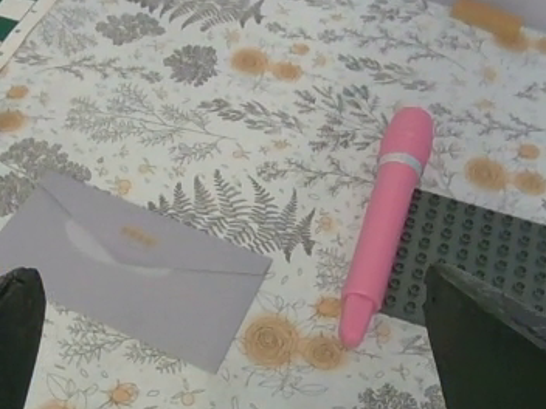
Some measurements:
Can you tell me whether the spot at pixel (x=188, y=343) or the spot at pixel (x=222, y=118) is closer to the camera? The spot at pixel (x=188, y=343) sits closer.
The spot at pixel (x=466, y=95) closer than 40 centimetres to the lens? no
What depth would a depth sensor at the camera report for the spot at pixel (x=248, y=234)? Somewhere near 57.6 centimetres.
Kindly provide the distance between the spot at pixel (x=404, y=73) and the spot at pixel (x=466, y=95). Roughly 6.7 centimetres.
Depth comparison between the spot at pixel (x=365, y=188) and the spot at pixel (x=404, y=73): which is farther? The spot at pixel (x=404, y=73) is the farther one.
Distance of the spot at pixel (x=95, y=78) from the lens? I'd estimate 67.4 centimetres.
